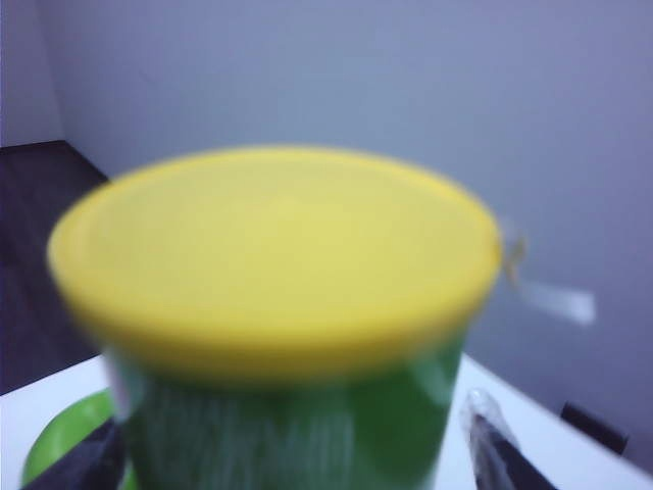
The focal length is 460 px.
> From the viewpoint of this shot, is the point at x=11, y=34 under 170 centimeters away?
nope
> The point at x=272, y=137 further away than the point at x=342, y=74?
yep
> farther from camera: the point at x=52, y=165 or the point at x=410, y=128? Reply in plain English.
The point at x=52, y=165 sits farther back.
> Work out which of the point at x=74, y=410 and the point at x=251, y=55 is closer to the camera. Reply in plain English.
The nearer one is the point at x=74, y=410.
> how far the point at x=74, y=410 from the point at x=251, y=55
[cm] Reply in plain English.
Approximately 98.8 centimeters.
